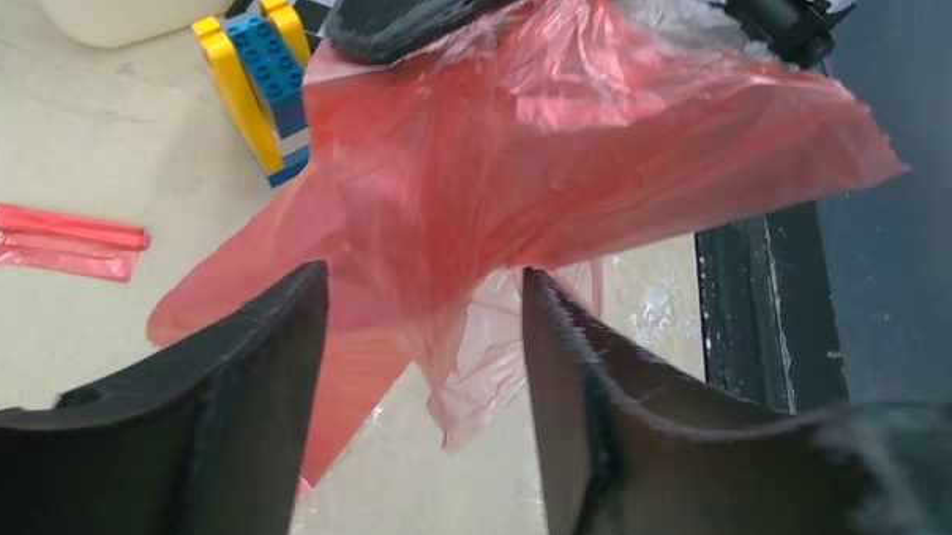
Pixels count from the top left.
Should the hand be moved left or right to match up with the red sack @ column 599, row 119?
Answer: Right.
